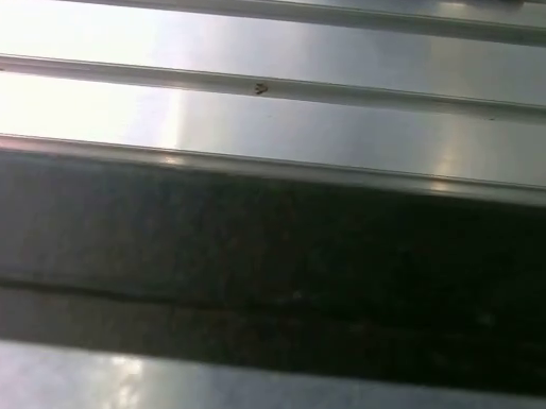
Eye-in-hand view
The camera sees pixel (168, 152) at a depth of 203 millimeters.
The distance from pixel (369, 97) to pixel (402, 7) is 48 millimeters.
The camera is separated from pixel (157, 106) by 207 millimeters.
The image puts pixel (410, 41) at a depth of 210 millimeters.
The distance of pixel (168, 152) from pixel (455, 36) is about 153 millimeters.
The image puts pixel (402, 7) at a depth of 211 millimeters.
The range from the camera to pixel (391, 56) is 209 millimeters.
